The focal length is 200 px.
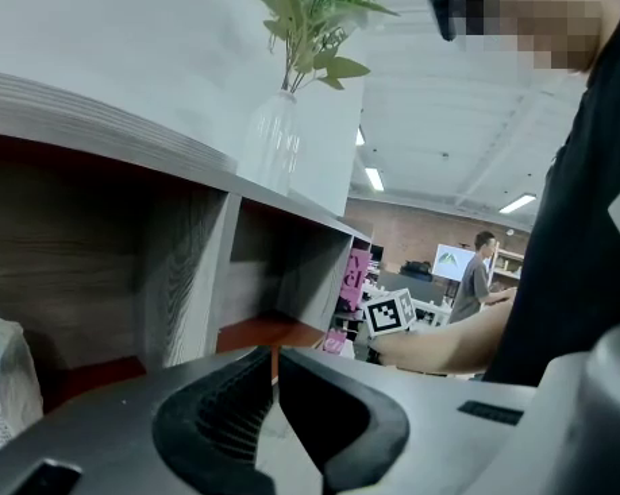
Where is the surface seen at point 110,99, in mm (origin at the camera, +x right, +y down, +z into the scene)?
(-172, -138, 105)

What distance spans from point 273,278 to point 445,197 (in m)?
4.648

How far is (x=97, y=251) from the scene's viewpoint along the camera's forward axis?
0.129 m

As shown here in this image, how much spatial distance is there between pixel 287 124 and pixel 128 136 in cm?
16.8

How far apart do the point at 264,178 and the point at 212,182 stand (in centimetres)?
10.0

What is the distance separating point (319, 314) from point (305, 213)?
0.270 m

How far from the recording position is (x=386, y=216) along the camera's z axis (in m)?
4.378

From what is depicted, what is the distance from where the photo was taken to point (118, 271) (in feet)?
0.491

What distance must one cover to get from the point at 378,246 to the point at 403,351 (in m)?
4.158

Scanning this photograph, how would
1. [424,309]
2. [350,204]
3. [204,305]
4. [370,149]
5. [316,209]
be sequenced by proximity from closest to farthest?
[204,305] → [316,209] → [424,309] → [370,149] → [350,204]

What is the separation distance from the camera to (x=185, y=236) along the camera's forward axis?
0.409 feet

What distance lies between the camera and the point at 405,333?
0.361 meters

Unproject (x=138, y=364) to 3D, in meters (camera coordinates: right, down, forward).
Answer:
(-0.188, 0.136, 0.162)

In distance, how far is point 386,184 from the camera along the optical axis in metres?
4.107

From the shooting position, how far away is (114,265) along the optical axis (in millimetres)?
145

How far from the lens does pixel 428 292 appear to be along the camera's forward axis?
221.7 cm

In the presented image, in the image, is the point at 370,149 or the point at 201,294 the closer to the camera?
the point at 201,294

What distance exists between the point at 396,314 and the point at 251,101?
42.3 cm

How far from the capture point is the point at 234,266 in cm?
30.7

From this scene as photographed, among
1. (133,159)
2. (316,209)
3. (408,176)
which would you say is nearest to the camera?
(133,159)

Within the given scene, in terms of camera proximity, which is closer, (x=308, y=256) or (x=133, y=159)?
(x=133, y=159)

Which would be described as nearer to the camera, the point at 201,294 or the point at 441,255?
the point at 201,294

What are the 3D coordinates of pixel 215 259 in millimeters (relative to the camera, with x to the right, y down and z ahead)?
(-55, 7, 110)
